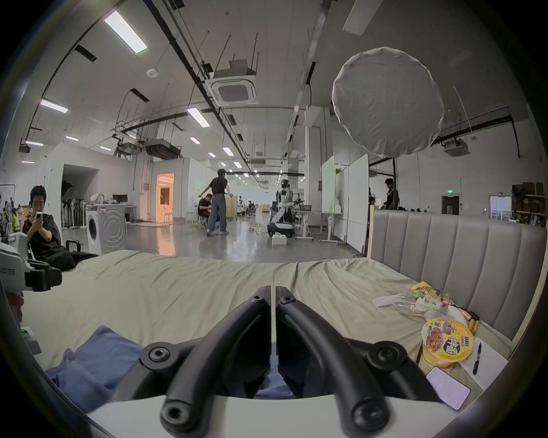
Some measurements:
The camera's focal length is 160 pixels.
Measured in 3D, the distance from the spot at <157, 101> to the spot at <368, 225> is 7.26 m.
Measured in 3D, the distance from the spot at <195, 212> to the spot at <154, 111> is 4.74 m.
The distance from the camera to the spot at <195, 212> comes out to 6.75 m.
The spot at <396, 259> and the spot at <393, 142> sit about 0.82 m from each other.
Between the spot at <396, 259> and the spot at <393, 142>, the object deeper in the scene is the spot at <393, 142>.
